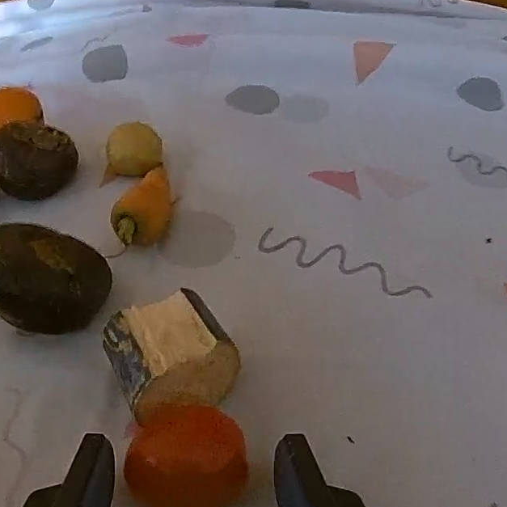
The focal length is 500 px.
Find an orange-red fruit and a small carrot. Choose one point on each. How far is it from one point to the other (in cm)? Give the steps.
Orange-red fruit: at (188, 462), depth ~ 10.6 cm
Small carrot: at (138, 218), depth ~ 18.0 cm
Offset across the image ~ 7.0 cm
Depth offset = 18.0 - 10.6 = 7.4 cm
Straight-line distance = sqrt(offset across the image**2 + depth offset**2) = sqrt(7.0**2 + 7.4**2) = 10.2 cm
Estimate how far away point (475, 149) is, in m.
0.215
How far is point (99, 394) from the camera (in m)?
0.150
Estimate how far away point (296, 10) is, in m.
0.327
